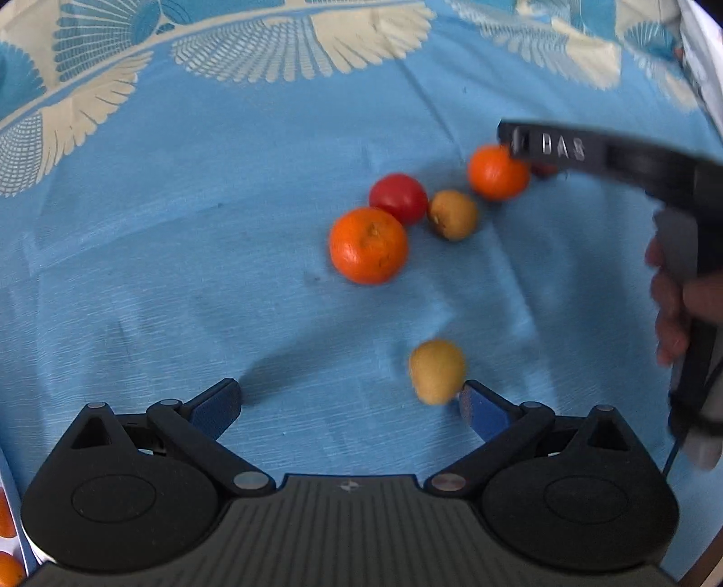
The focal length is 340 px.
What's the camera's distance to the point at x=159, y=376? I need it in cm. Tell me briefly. Along the camera's viewing axis, the point at x=159, y=376 is 14.8 cm out.
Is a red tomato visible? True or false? True.
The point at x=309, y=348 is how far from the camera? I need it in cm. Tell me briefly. The z-distance from the camera to the point at x=309, y=348 is 15.5 cm.
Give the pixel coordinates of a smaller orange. x=496, y=173
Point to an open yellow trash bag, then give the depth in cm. This photo doesn't show any open yellow trash bag.
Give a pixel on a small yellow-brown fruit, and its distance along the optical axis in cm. x=436, y=371, 14.1 cm
